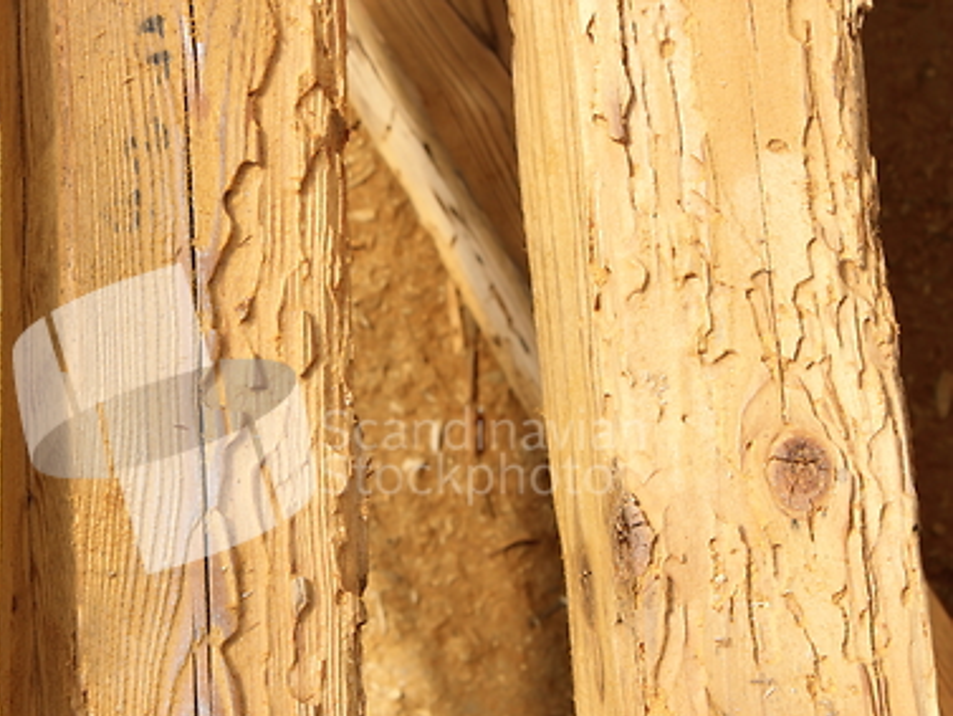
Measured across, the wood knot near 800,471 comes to 30mm.
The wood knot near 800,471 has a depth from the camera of 615mm.
